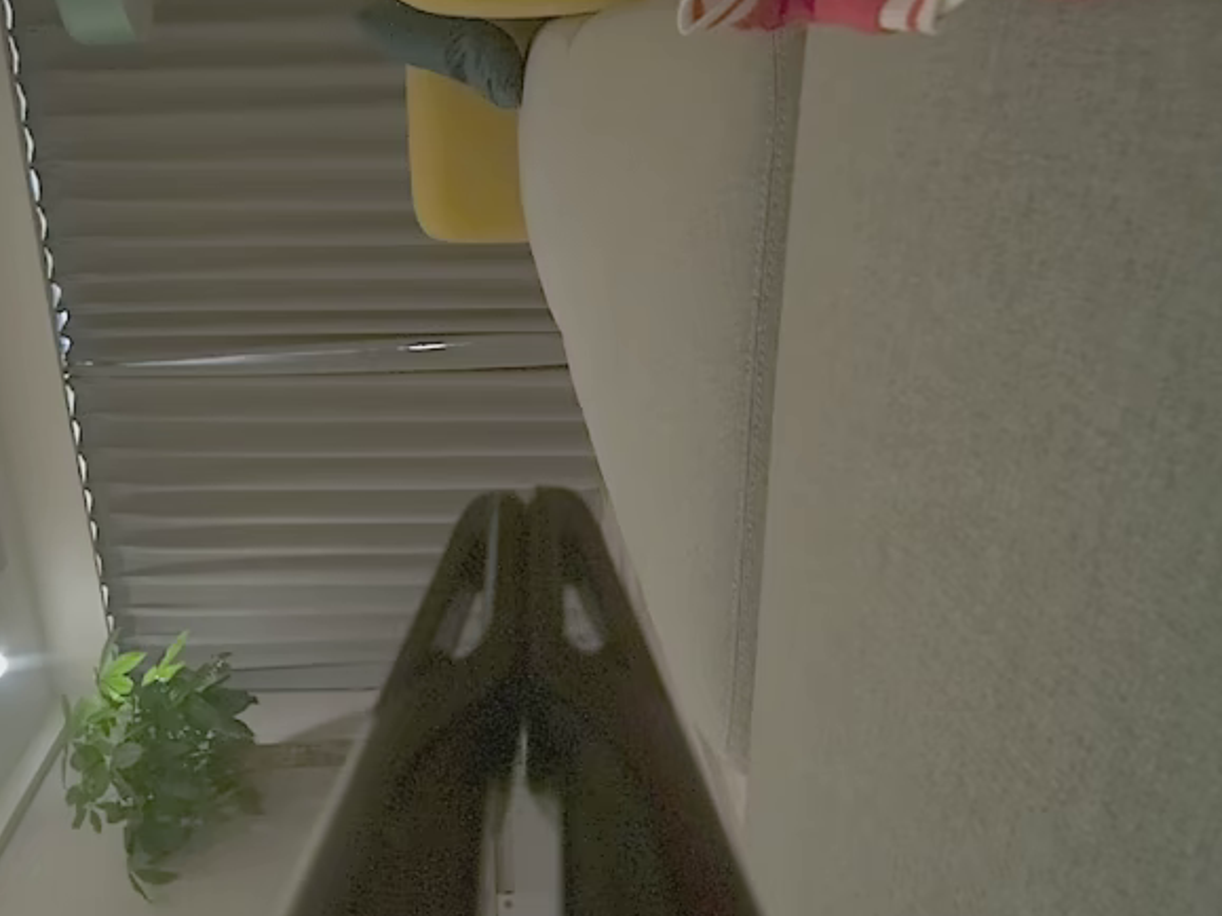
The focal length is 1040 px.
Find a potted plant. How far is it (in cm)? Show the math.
Pixel: (159, 756)
Opposite edges: (97, 676), (220, 825)
Size in the image = √((220 - 97)² + (825 - 676)²) = 193 px
Real size ≈ 71.9 cm
Depth = focal length × real size / size in the image = 1040 × 71.9 / 193 = 387.4 cm
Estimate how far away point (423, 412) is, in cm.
403.7
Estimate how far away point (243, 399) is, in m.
4.00
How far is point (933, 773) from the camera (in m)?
0.26
